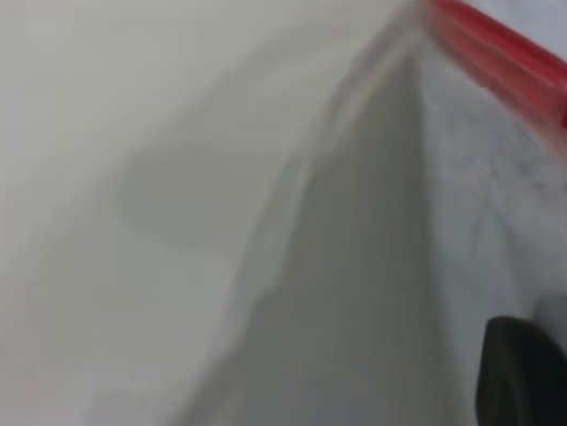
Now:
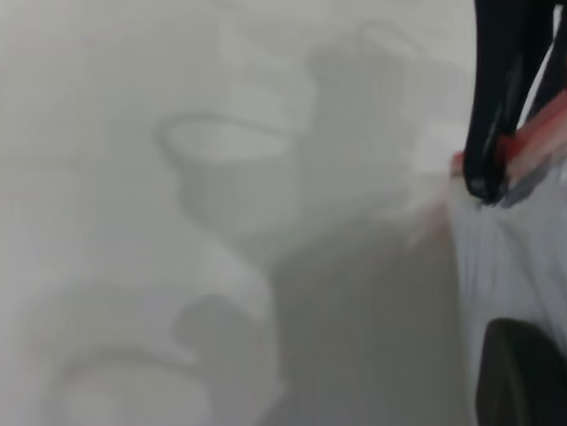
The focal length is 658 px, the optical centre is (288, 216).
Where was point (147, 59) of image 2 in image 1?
out of view
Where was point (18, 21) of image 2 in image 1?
out of view
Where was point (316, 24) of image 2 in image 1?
out of view
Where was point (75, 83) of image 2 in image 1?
out of view
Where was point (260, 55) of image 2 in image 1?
out of view
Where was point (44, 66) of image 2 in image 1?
out of view
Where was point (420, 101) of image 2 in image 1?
out of view
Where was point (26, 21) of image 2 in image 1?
out of view
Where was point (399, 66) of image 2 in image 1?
out of view
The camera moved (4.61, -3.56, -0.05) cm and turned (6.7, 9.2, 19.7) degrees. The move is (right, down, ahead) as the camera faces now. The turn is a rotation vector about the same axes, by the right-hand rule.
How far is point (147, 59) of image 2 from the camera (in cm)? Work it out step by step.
Same point in image 1: out of view, so can't triangulate
Estimated depth ≈ 34.8 cm
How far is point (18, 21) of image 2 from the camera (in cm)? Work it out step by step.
Same point in image 1: out of view, so can't triangulate
Estimated depth ≈ 34.0 cm
